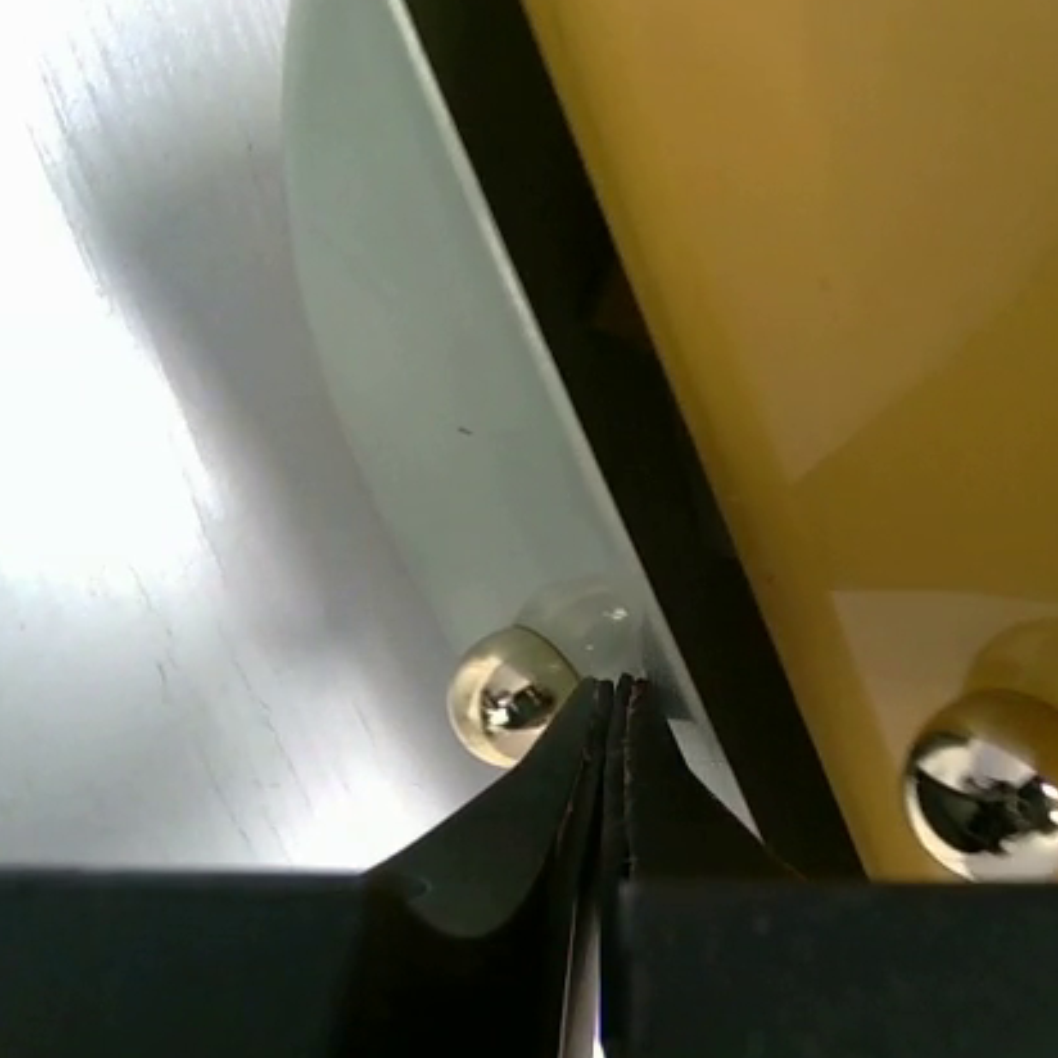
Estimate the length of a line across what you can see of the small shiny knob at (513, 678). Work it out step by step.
Physical size ≈ 2.0 cm
Opposite edges: (466, 746), (543, 637)
Size in the image = sqrt((543 - 466)^2 + (746 - 637)^2) = 133 px
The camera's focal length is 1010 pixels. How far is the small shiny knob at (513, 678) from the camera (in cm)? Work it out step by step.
Depth = focal length * physical size / size in the image = 1010 * 2.0 / 133 = 15.2 cm
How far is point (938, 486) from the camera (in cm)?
10.4
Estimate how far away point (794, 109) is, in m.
0.089
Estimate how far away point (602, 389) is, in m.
0.128
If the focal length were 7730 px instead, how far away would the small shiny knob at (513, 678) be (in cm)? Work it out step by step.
Depth = focal length * physical size / size in the image = 7730 * 2.0 / 133 = 116.2 cm
